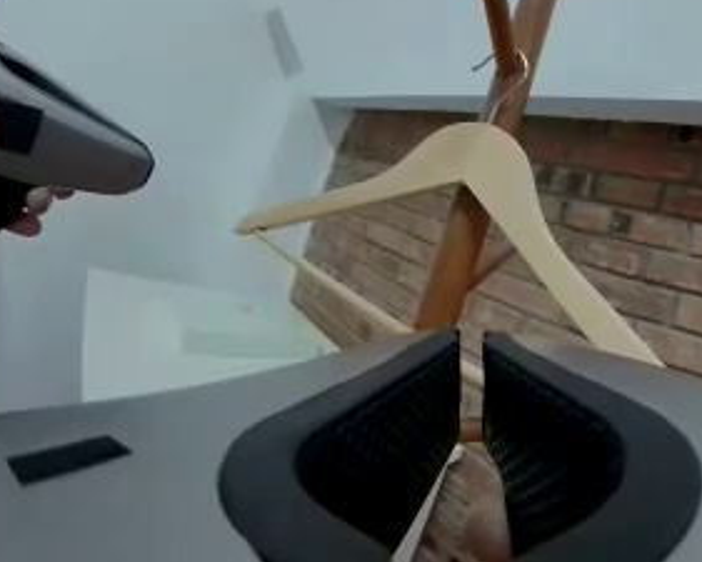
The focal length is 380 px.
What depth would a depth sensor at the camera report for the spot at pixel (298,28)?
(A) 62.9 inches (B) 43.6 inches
B

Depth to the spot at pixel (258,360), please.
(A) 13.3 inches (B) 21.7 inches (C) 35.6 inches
C

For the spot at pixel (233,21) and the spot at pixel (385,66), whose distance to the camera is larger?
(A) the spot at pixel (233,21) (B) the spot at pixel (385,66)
A

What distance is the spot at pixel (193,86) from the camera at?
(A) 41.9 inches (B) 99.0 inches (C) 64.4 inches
A

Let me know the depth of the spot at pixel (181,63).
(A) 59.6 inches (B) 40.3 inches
B

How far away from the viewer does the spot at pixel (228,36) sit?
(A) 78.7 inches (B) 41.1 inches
B

